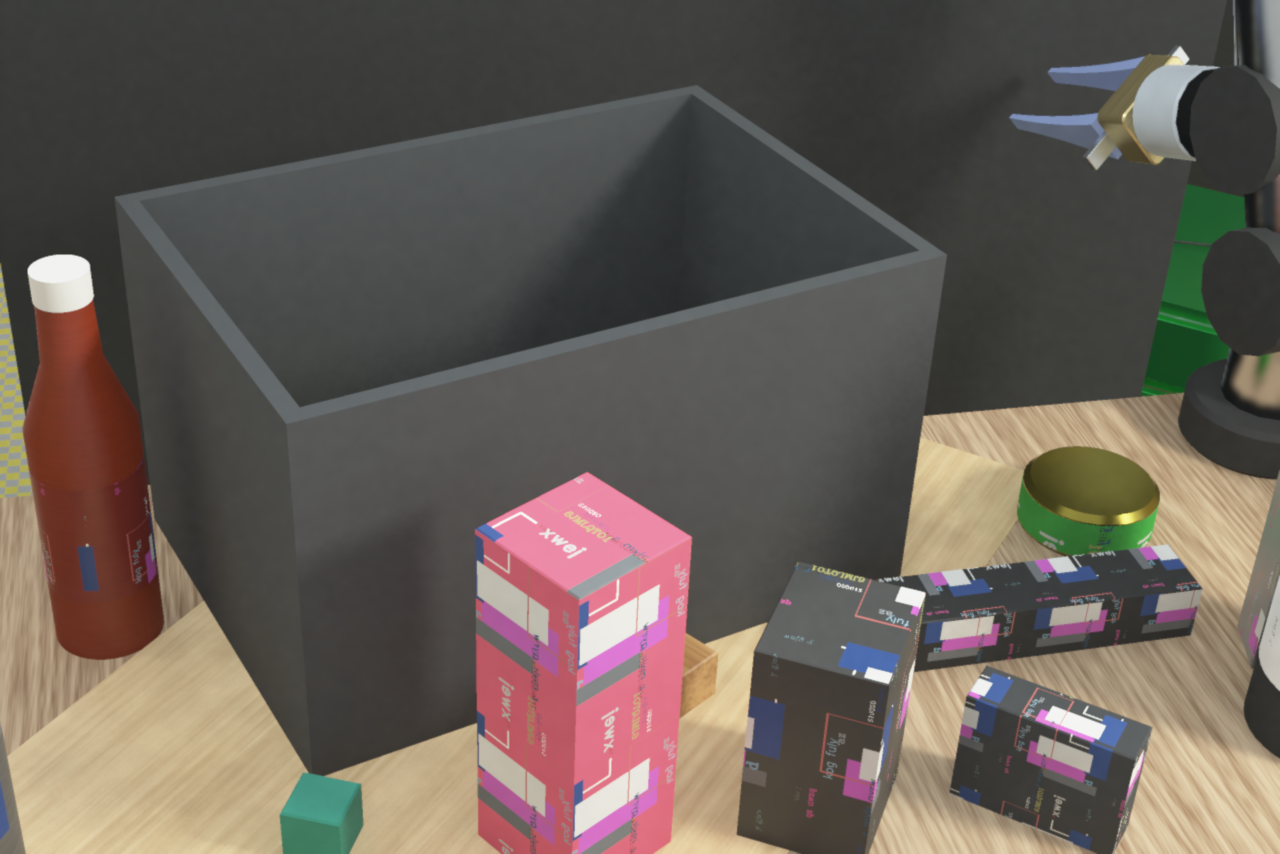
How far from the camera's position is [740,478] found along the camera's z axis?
3.361ft

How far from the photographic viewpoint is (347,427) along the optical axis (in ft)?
2.859

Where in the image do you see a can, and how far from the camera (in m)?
(1087, 501), 1.153 m

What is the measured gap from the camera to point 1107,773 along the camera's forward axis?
923 mm

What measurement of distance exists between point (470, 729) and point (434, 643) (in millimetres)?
67

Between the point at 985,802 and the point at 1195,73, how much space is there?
0.560m

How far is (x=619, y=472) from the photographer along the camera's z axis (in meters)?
0.975

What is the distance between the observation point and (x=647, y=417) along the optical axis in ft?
3.169

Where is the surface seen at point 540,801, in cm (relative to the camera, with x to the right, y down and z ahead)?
(-4.7, 17.7, 88.5)

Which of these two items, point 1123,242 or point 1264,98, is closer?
point 1264,98

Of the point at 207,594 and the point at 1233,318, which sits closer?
the point at 207,594

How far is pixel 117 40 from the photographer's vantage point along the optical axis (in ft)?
4.292

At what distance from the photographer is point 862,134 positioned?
1478mm

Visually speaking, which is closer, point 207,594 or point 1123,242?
point 207,594

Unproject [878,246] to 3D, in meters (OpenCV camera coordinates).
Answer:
(0.135, -0.102, 1.056)

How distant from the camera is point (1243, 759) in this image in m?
1.015

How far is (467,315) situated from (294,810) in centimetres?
38.5

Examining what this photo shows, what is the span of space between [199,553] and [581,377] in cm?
28.2
